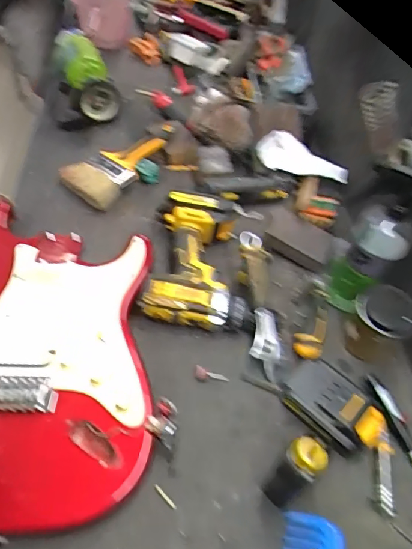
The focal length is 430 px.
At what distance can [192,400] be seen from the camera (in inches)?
20.92

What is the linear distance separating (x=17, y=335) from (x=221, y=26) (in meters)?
0.986

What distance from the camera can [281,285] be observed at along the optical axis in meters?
0.656

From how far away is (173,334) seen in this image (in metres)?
0.594

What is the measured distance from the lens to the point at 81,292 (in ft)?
1.888

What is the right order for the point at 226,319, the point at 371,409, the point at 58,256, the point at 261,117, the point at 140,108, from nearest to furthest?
the point at 371,409 → the point at 226,319 → the point at 58,256 → the point at 261,117 → the point at 140,108

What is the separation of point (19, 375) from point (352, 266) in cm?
44.7

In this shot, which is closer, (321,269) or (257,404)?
(257,404)

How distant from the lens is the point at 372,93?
462 millimetres

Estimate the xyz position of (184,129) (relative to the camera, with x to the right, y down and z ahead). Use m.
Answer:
(-0.041, -0.274, 0.805)

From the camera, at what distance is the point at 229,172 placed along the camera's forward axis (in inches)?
29.36

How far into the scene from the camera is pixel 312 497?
1.563ft

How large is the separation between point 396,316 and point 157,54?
2.887ft

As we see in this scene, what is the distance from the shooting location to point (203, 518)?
1.512 ft

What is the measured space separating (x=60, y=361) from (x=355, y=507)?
0.375 meters

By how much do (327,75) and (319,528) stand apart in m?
0.807

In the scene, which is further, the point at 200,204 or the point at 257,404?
the point at 200,204

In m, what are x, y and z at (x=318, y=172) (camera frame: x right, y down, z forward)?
(0.203, -0.186, 0.770)

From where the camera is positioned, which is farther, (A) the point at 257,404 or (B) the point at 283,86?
(B) the point at 283,86

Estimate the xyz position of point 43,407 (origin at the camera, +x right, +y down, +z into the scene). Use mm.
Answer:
(-181, 148, 474)

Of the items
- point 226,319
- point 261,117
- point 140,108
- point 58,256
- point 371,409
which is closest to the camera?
point 371,409

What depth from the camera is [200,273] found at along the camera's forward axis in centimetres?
61.2

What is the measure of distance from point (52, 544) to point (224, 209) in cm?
48.0
